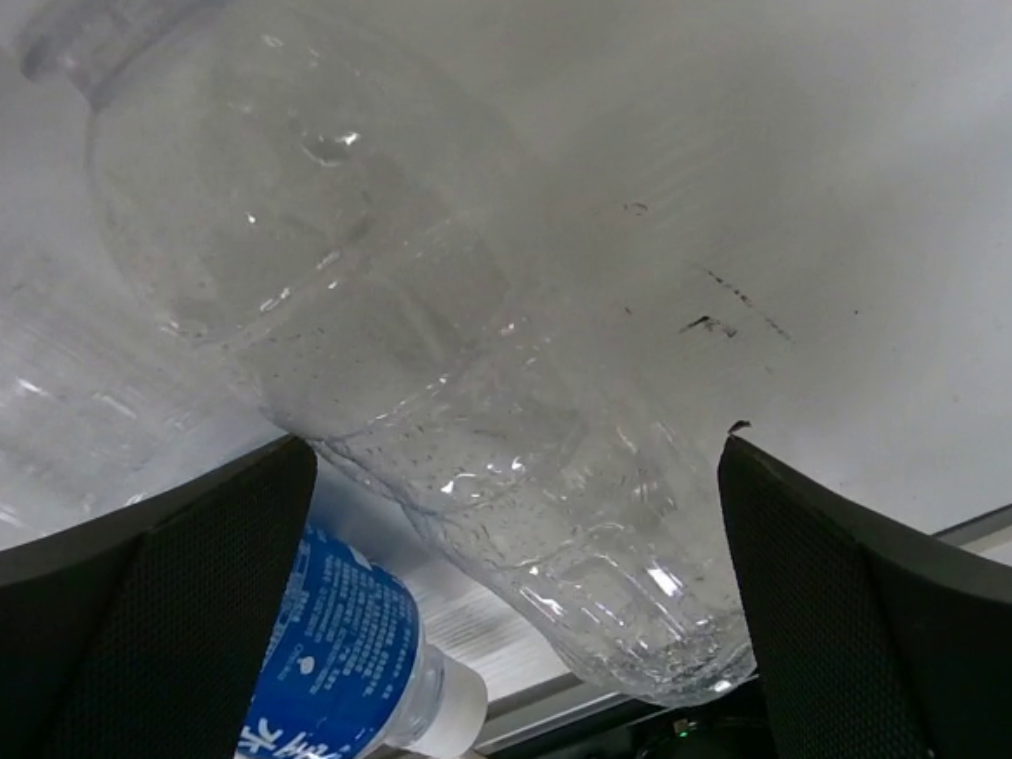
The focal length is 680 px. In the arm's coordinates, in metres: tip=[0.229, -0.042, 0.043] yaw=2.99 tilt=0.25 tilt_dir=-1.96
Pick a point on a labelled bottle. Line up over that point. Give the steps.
Labelled bottle: pixel (353, 681)
Going straight down, the gripper lands at: (512, 351)
Offset right in the picture ≈ -0.046 m
Offset up in the picture ≈ -0.072 m
Picture right, in the arm's axes = (cos(yaw), sin(yaw)) = (cos(2.99), sin(2.99)) = (-0.989, 0.151)
Picture up, in the arm's axes = (-sin(yaw), cos(yaw)) = (-0.151, -0.989)
Move = offset right × picture right + offset up × picture up = -0.046 × (-0.989, 0.151) + (-0.072) × (-0.151, -0.989) = (0.056, 0.064) m
New position = tip + move = (0.229, -0.042) + (0.056, 0.064) = (0.285, 0.022) m
Length of the move = √(0.056² + 0.064²) = 0.085 m
Lined up before the move (within 0.02 m)? 0.085 ≥ 0.02, so no
